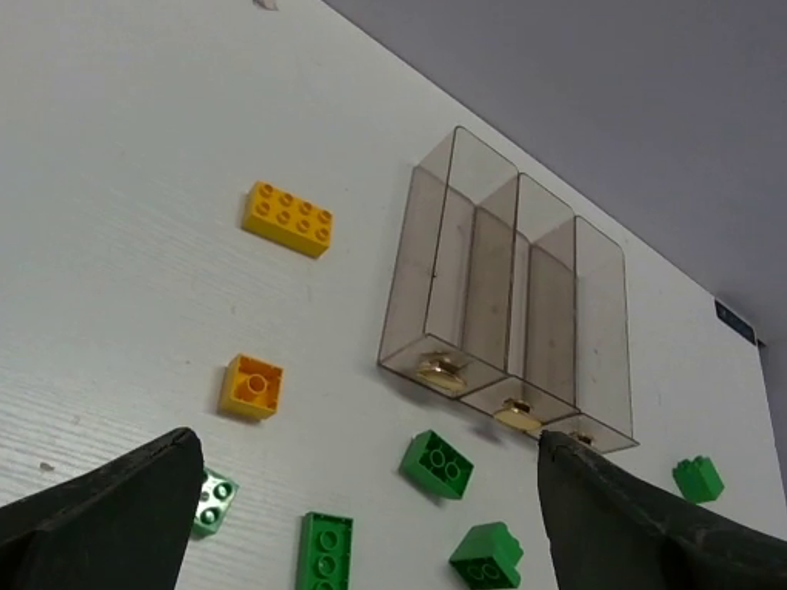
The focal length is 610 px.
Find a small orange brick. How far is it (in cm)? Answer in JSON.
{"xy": [250, 385], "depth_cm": 39.0}
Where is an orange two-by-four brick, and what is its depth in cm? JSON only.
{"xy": [288, 217], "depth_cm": 43.9}
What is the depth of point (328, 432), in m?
0.426
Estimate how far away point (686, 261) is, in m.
0.826
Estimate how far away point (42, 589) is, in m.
0.083
